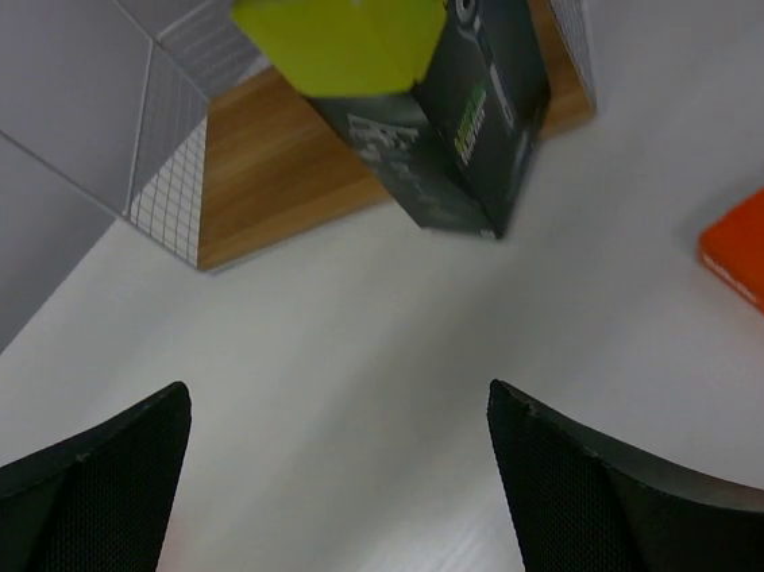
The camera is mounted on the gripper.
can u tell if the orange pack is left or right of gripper right
